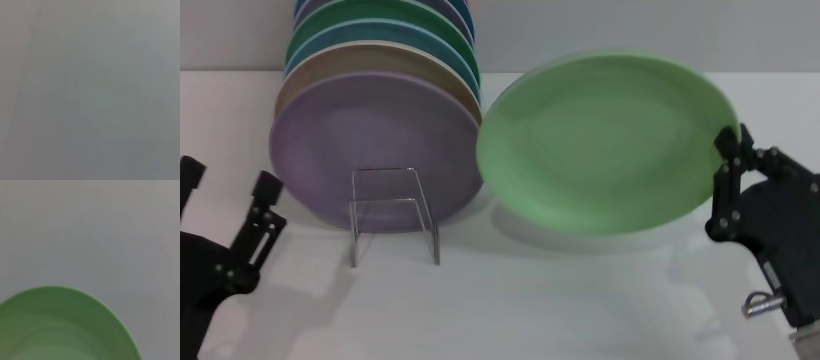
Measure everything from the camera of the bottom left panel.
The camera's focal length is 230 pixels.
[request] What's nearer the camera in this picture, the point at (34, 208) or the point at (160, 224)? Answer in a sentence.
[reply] For the point at (34, 208) versus the point at (160, 224), closer to the camera is the point at (160, 224).
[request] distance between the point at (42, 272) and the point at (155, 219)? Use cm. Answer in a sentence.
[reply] The real-world distance between the point at (42, 272) and the point at (155, 219) is approximately 30.4 centimetres.
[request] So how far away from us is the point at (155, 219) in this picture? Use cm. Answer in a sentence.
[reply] The camera sees the point at (155, 219) at a depth of 53.7 centimetres.
